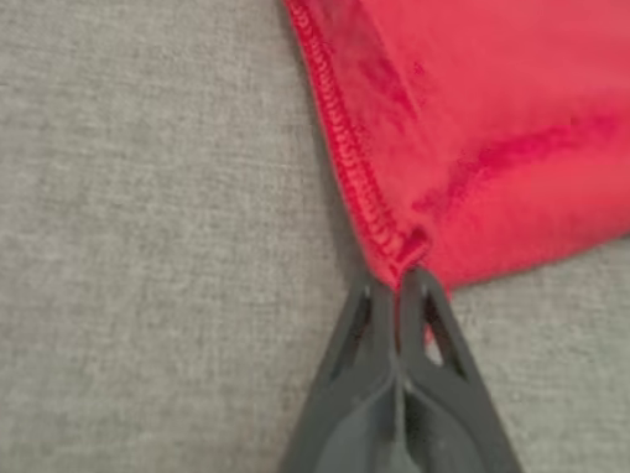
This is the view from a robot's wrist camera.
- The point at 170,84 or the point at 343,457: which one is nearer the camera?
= point at 343,457
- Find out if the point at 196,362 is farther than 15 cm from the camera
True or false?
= false
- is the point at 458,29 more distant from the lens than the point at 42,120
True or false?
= true
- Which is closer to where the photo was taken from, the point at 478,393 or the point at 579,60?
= point at 478,393
